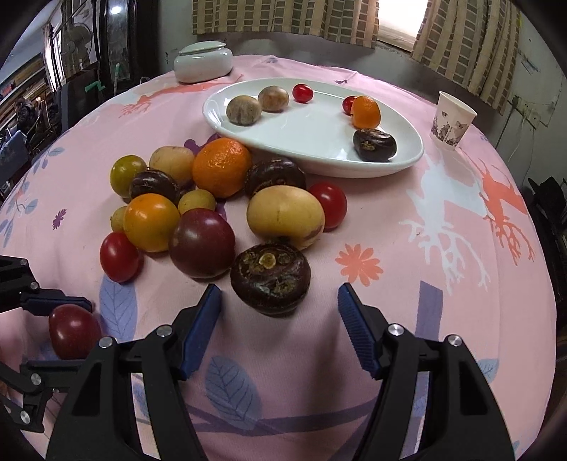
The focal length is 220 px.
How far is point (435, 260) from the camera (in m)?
0.141
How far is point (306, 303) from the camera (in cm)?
12.3
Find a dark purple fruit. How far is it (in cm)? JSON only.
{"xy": [375, 144], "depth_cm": 18.2}
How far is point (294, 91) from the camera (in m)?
0.273
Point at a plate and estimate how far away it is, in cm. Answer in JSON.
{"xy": [314, 133], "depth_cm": 22.7}
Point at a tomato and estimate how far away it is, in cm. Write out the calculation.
Location: (331, 197)
Edge pixels: (322, 182), (339, 224)
Size in pixels = √((339 − 322)² + (224 − 182)²) = 45 px
Physical size ≈ 3.1 cm
Depth = focal length × physical size / size in pixels = 220 × 3.1 / 45 = 15.2 cm
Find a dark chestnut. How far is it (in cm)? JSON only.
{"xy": [270, 276], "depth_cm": 10.7}
